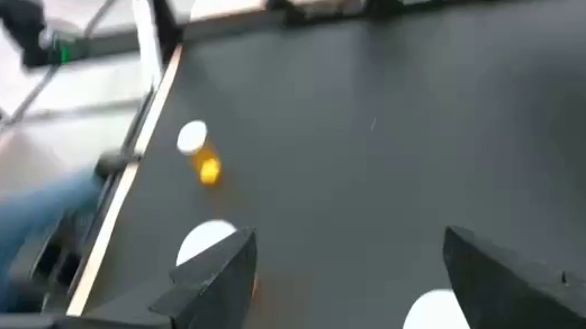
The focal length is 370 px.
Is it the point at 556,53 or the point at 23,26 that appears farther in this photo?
the point at 23,26

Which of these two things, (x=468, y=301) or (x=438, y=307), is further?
(x=438, y=307)

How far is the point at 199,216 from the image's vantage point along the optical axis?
0.381 m

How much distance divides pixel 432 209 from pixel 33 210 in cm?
60.2

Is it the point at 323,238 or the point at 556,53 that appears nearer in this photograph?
the point at 323,238

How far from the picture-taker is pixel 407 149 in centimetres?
38.6

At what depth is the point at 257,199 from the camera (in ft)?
1.251

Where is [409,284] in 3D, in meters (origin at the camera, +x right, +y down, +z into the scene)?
(0.096, 0.099, 0.290)

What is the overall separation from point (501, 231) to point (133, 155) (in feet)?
1.352

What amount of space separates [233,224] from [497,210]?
0.251 m

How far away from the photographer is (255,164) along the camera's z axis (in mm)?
415

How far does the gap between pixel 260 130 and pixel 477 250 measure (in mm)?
382

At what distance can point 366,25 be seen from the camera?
1.862 ft

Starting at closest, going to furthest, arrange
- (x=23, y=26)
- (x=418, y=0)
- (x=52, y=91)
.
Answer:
(x=418, y=0) < (x=23, y=26) < (x=52, y=91)

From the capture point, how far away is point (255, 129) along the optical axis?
1.492 ft

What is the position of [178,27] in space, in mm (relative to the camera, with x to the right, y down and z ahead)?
(-192, -230, 630)

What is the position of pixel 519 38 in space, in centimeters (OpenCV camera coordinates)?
(30.6, -17.0, 47.6)

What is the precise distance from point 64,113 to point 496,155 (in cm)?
237.6

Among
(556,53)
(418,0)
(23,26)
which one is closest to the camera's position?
(556,53)

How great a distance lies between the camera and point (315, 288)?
0.304m

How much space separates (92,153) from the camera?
6.085ft

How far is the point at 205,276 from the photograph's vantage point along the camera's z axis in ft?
0.237

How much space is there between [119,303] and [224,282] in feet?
0.072
